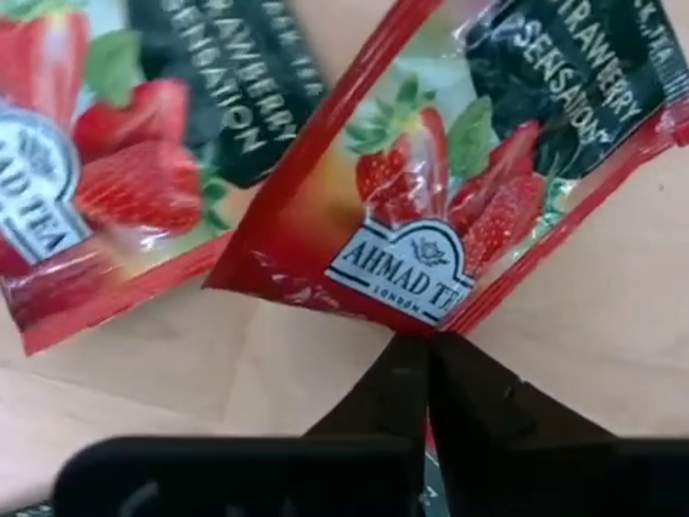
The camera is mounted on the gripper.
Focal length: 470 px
> What's the z-distance of the red sachet seen at (475, 158) from the camera, in millimetres? Format: JSON
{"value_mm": 86}
> What depth would a depth sensor at the camera report for the spot at pixel (155, 125), in millimetres? Format: JSON
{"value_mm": 86}
> i need the depth for the spot at pixel (658, 147)
[millimetres] Format: JSON
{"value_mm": 88}
